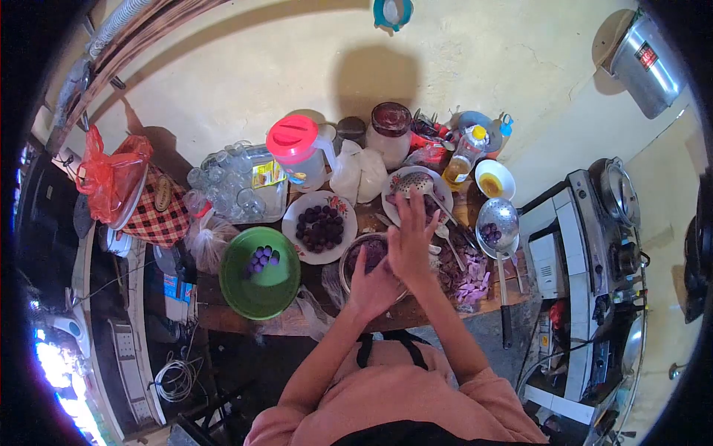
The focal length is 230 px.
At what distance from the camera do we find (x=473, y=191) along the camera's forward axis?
68.6cm

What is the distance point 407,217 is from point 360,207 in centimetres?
32.7

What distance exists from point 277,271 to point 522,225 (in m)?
1.67

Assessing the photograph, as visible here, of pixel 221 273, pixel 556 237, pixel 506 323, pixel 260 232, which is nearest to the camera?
pixel 506 323

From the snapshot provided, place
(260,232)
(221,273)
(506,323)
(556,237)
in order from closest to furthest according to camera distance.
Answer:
(506,323), (221,273), (260,232), (556,237)

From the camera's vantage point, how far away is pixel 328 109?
0.59 m

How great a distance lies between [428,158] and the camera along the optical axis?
68.2cm

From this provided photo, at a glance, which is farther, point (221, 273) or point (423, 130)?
point (423, 130)

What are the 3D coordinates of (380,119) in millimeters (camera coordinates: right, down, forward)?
(36, -263, 534)

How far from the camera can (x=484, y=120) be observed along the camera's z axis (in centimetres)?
59.8

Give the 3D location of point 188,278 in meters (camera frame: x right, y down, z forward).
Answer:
(-0.614, 0.189, 0.600)

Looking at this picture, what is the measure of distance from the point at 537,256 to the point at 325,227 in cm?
157.6

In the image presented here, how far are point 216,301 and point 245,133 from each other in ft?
1.79

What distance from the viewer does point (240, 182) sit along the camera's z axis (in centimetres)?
68.4

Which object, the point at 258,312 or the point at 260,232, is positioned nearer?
the point at 258,312

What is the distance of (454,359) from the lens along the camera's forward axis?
343 mm

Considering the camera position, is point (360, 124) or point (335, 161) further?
point (360, 124)

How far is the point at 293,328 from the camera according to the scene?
55.4cm

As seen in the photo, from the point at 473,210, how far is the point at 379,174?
0.33 m

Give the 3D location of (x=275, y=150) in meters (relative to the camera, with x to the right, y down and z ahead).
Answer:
(-0.213, -0.175, 0.491)

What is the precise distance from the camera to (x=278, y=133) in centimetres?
48.5

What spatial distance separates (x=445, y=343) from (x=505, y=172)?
1.969 feet

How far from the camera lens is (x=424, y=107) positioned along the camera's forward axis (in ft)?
1.97
